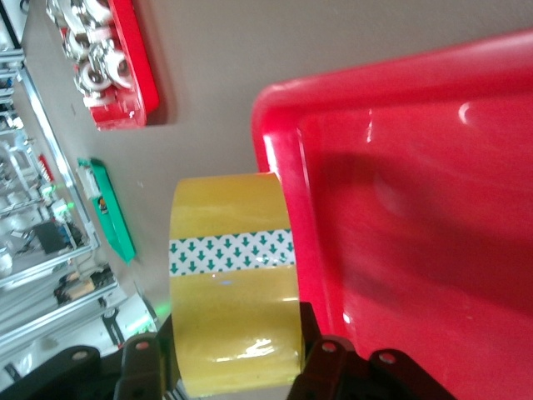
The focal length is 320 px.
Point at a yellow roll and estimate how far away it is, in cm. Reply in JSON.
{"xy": [233, 292], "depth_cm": 12.6}
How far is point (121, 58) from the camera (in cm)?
38.9
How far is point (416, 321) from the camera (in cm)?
22.1
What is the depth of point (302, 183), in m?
0.26
